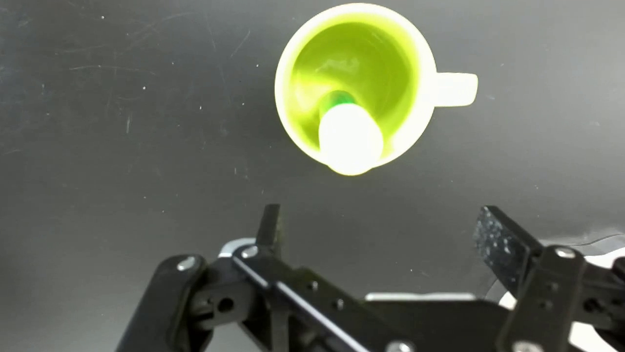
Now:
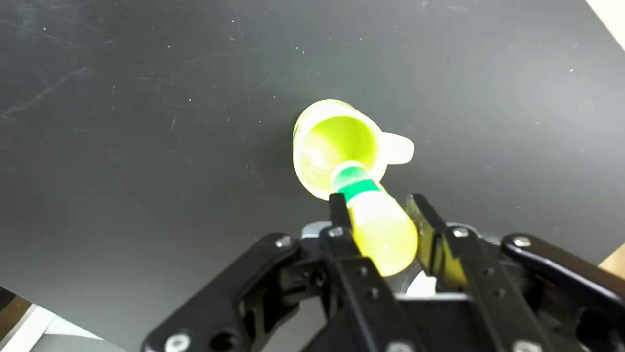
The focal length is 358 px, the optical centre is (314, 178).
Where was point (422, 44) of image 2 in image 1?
out of view
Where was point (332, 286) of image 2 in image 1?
on the gripper
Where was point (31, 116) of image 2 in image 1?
out of view
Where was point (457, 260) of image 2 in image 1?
on the gripper
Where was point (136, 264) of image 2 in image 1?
[117, 317]
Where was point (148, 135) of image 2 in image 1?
[99, 145]
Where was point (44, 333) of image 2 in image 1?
out of view
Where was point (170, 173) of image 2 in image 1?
[137, 192]
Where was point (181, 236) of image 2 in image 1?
hidden
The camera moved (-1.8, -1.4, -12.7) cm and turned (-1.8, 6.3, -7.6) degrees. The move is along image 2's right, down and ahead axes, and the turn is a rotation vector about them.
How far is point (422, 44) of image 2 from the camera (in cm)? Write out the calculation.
Match in image 1: out of view, so can't triangulate
Depth ≈ 39.2 cm
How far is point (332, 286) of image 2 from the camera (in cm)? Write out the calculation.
Match in image 1: it moves with the camera, so can't triangulate
Depth ≈ 10.5 cm
